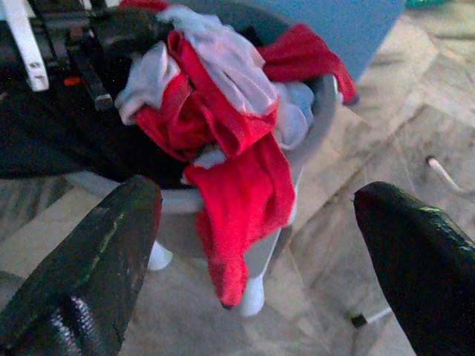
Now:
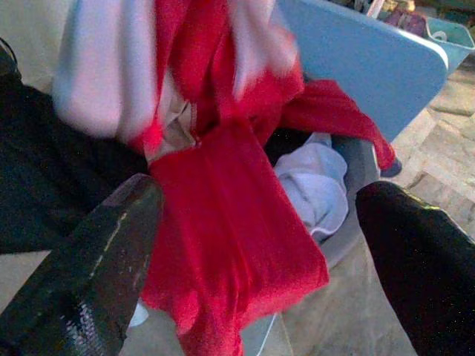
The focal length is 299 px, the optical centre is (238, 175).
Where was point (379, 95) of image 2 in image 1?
[347, 27]
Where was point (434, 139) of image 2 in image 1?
[436, 69]
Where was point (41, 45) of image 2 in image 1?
hidden
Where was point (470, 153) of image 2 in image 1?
[474, 79]
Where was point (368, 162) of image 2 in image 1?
[330, 89]
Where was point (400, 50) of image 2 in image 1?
out of view
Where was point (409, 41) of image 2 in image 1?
out of view
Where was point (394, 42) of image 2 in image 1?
out of view
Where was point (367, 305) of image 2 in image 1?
hidden
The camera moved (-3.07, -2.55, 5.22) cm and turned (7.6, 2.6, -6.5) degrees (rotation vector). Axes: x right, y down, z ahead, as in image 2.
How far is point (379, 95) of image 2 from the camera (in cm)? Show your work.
In image 1: (347, 27)
Lens distortion: small
With the camera's turn undone = (347, 27) rotated by (-7.6, -2.6, 6.5) degrees = (340, 87)
Shift in x = 340 - 379 = -39 px
Pixels from centre = 340 - 238 = 102 px
Depth = (focal length * move right - pixels from centre * move ahead) / shift = (299 * (-3.07) - 102 * 5.22) / (-39) = (-917.93 - 532.44) / (-39) = -1450.37 / (-39) = 37.2 cm
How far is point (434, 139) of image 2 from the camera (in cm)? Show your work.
In image 1: (436, 69)
Lens distortion: small
With the camera's turn undone = (436, 69) rotated by (-7.6, -2.6, 6.5) degrees = (419, 135)
Shift in x = 419 - 434 = -15 px
Pixels from centre = 419 - 238 = 181 px
Depth = (focal length * move right - pixels from centre * move ahead) / shift = (299 * (-3.07) - 181 * 5.22) / (-15) = (-917.93 - 944.82) / (-15) = -1862.75 / (-15) = 124.2 cm
